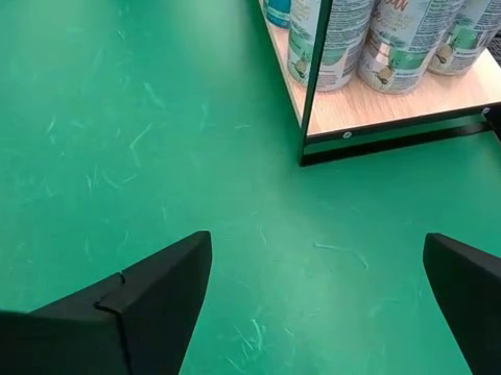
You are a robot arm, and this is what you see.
What offset, measured in the gripper's frame, separates the fingertips from the can at x=342, y=57?
(1) right by 3.1 centimetres, up by 5.9 centimetres, forward by 17.6 centimetres
(2) right by 3.1 centimetres, down by 5.9 centimetres, forward by 17.6 centimetres
(3) left by 3.1 centimetres, down by 5.9 centimetres, forward by 17.6 centimetres
(4) left by 3.1 centimetres, up by 5.9 centimetres, forward by 17.6 centimetres
Answer:
1
